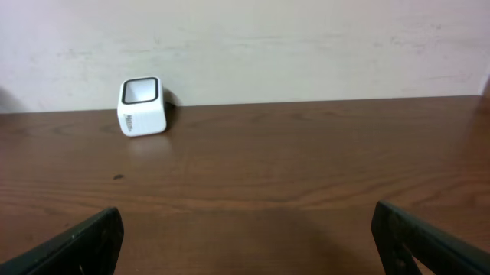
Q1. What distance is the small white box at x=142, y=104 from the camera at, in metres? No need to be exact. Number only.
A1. 0.47

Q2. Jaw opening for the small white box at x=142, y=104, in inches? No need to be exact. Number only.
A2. 3

